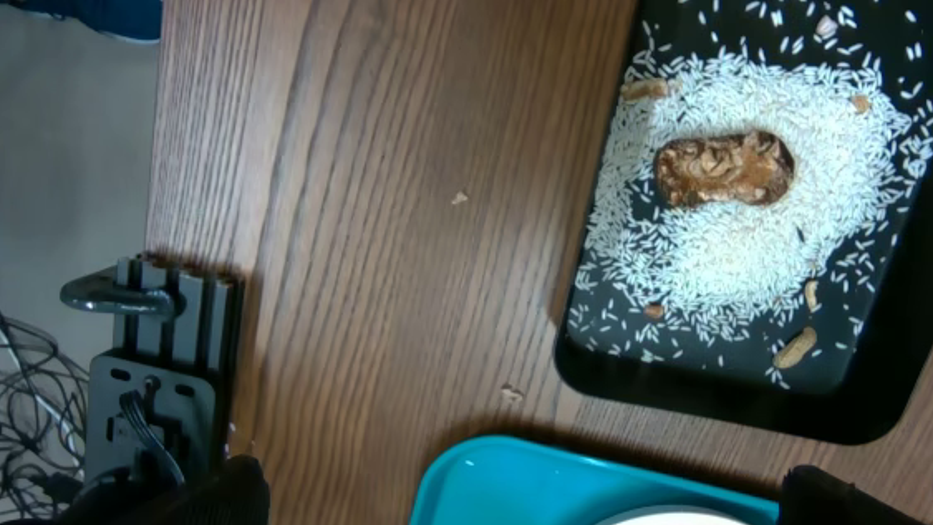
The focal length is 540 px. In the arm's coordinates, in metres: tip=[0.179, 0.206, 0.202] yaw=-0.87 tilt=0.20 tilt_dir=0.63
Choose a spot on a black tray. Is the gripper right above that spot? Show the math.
Black tray: at (842, 404)
Where the gripper would land: (517, 258)
Gap right in the image ≈ 0.188 m
Gap up in the image ≈ -0.083 m
Image right, in the arm's axes = (cos(yaw), sin(yaw)) = (cos(-0.87), sin(-0.87)) = (0.645, -0.764)
Image up, in the arm's axes = (-sin(yaw), cos(yaw)) = (0.764, 0.645)
Move = gap right × image right + gap up × image up = 0.188 × (0.645, -0.764) + (-0.083) × (0.764, 0.645) = (0.058, -0.197) m
Target = tip + move = (0.179, 0.206) + (0.058, -0.197) = (0.237, 0.009) m
Distance to move = √(0.058² + (-0.197)²) = 0.205 m
Lined up (within 0.02 m)? 0.205 ≥ 0.02, so no
